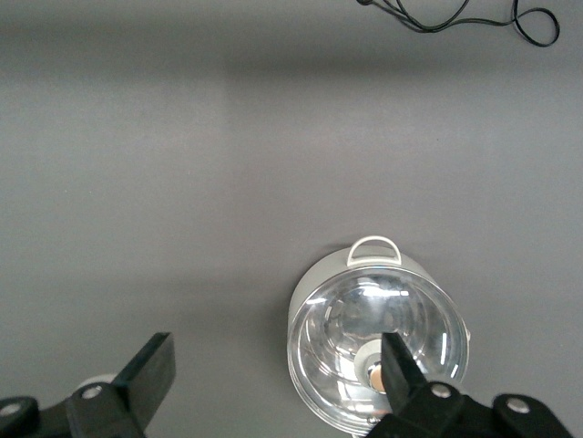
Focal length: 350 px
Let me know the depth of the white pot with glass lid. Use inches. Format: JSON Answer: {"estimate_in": 22}
